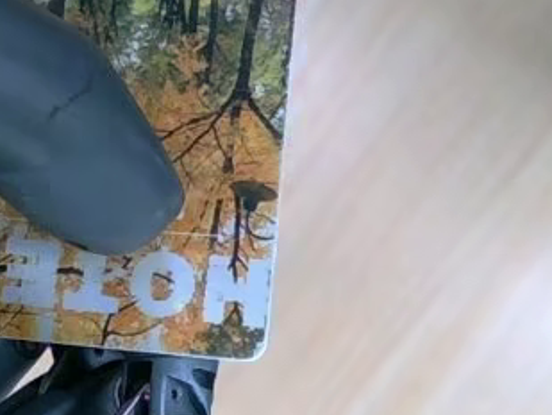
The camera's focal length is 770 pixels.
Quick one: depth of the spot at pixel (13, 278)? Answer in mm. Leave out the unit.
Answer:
124
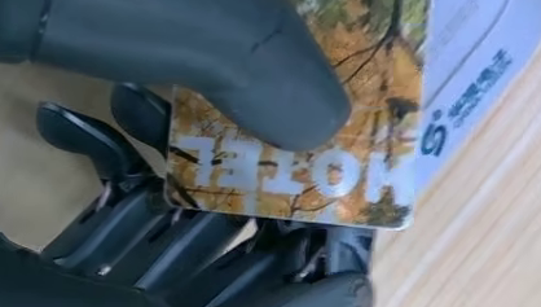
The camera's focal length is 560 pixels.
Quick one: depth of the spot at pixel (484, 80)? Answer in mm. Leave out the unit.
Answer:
138
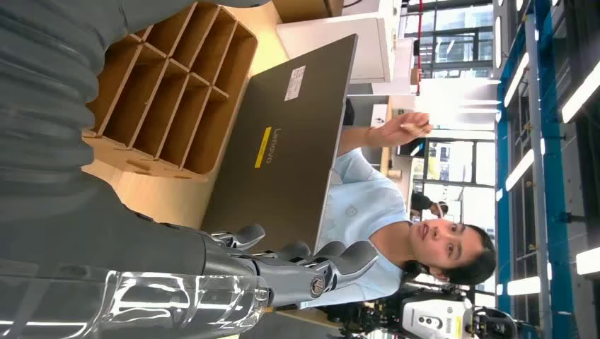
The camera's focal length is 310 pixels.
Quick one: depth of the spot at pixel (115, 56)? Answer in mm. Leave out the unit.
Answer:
300
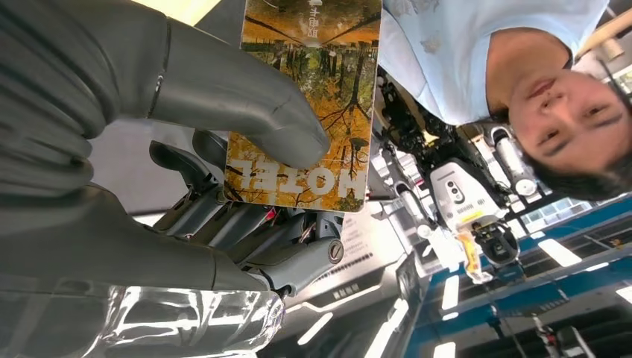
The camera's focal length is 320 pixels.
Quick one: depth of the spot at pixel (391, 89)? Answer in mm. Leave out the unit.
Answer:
2077
